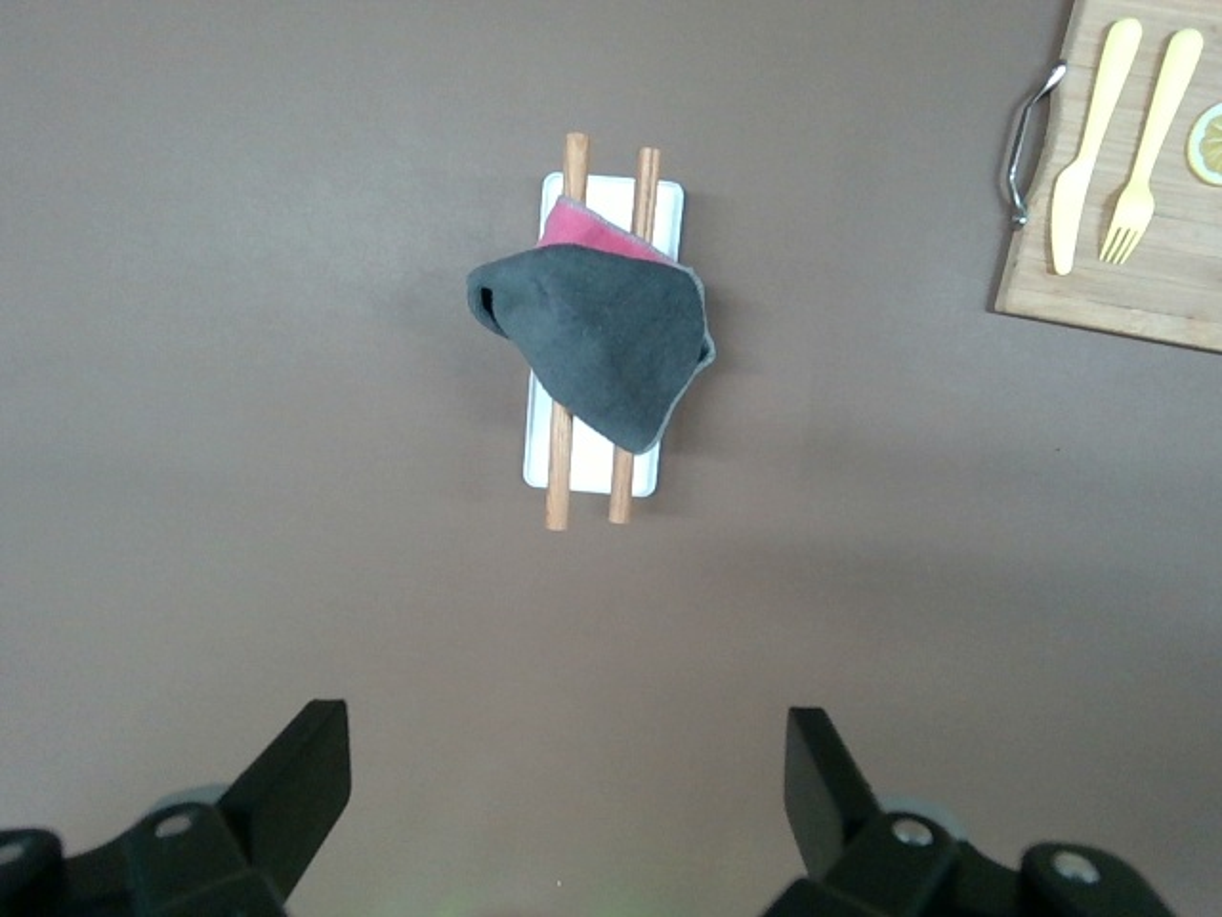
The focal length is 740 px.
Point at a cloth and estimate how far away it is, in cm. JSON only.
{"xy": [604, 316], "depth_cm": 43.2}
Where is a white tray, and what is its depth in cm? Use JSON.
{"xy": [608, 191], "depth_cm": 55.0}
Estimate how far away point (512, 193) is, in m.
0.56
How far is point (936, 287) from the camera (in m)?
0.56
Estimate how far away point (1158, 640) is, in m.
0.60
